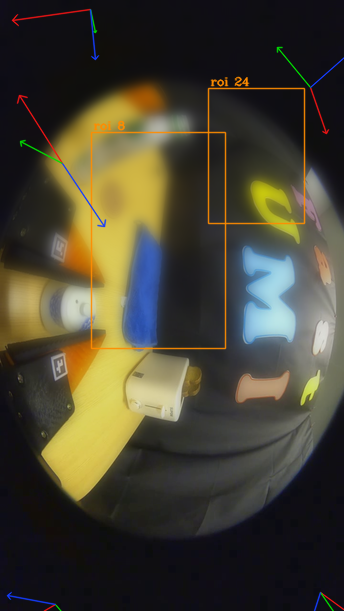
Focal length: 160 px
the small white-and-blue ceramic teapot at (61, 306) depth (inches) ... 4
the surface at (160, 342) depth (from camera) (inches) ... 25
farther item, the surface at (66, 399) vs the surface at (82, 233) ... surface at (82, 233)
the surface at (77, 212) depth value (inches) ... 7
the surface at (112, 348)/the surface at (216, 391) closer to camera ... surface at (112, 348)
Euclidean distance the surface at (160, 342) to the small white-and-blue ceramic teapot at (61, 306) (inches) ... 22
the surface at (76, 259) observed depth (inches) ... 4
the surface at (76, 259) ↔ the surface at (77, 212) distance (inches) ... 7
